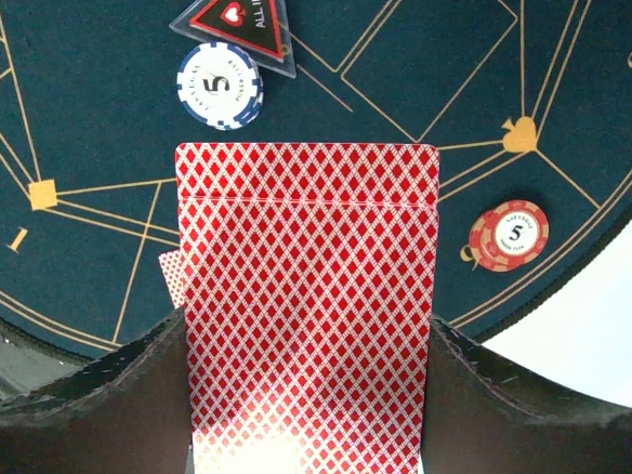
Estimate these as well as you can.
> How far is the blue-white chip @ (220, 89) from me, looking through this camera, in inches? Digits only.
9.2
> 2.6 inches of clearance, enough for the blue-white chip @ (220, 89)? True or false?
True.
